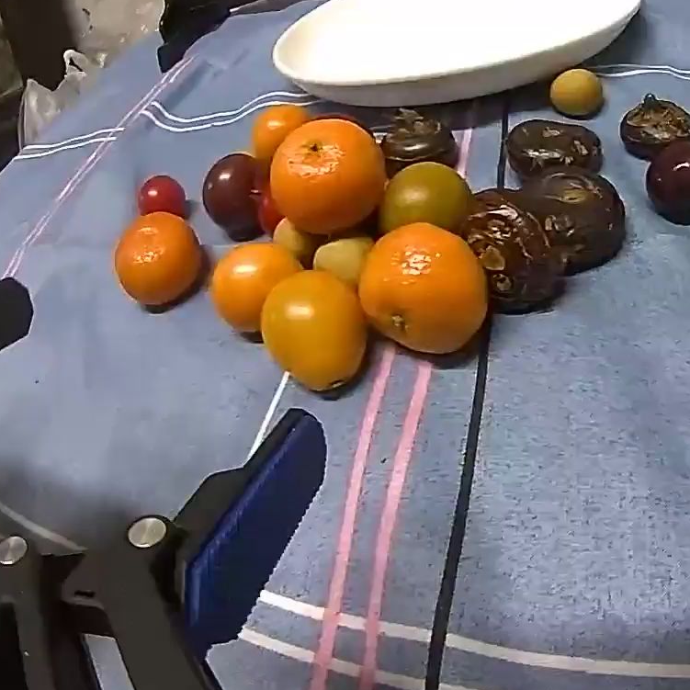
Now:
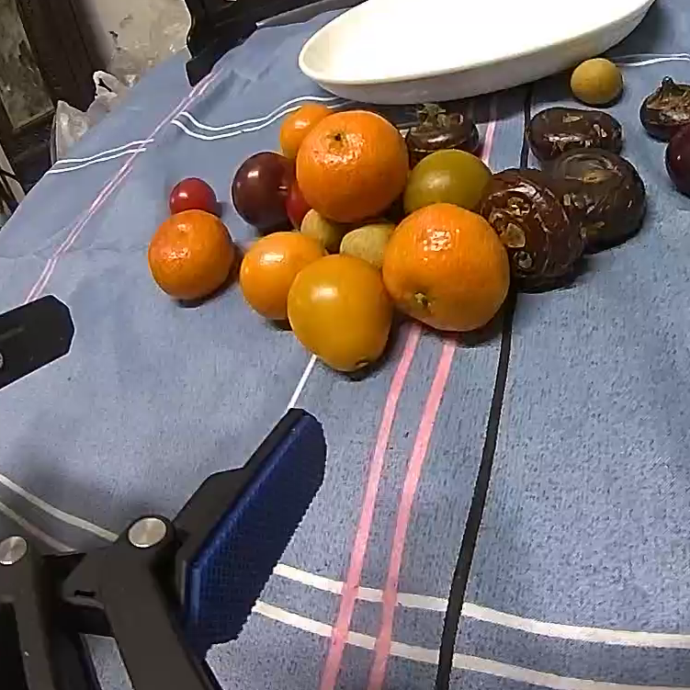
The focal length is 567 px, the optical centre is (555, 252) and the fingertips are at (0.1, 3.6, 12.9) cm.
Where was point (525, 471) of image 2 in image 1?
[505, 500]
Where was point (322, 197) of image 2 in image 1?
[297, 208]
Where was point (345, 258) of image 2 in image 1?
[320, 275]
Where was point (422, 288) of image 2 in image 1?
[400, 311]
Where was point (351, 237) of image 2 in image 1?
[325, 250]
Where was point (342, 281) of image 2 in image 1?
[317, 300]
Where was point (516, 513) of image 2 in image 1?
[496, 542]
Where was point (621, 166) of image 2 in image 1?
[601, 187]
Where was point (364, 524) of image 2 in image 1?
[343, 549]
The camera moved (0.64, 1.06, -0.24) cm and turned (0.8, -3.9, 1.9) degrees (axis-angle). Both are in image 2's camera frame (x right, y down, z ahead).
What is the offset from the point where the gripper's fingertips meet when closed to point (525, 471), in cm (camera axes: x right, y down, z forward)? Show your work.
Same point in image 1: (505, 500)
Lens distortion: too large to triangulate
Estimated depth ≈ 14.8 cm
Right of the camera ≈ -0.8 cm
Down from the camera ≈ 6.0 cm
Offset = (right, down, depth) − fingertips = (-0.8, 6.0, 14.8) − (0.1, 3.6, 12.9) = (-0.9, 2.4, 1.9) cm
Would the fingertips close on that exact spot? no
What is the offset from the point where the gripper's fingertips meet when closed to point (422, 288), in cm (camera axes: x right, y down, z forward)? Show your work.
Same point in image 1: (400, 311)
Lens distortion: small
Corrected for the turn = (400, 311) rotated by (-0.8, 3.9, -1.9) degrees = (443, 322)
Shift in y = 322 − 288 = 34 px
Pixels from centre = 322 − 252 = 70 px
Depth = (focal length × move down − pixels from centre × move ahead) ÷ shift = (567 × 1.06 − 70 × (-0.24)) ÷ 34 = (601.02 − (-16.8)) ÷ 34 = 617.82 ÷ 34 = 18.2 cm
Right of the camera = (x − centre x) × depth ÷ focal length = (422 − 555) × 18.2 ÷ 567 = -4.3 cm
Down from the camera = (y − centre y) × depth ÷ focal length = (288 − 252) × 18.2 ÷ 567 = 1.2 cm
Offset = (right, down, depth) − fingertips = (-4.3, 1.2, 18.2) − (0.1, 3.6, 12.9) = (-4.4, -2.4, 5.3) cm
Would the fingertips close on that exact spot? no
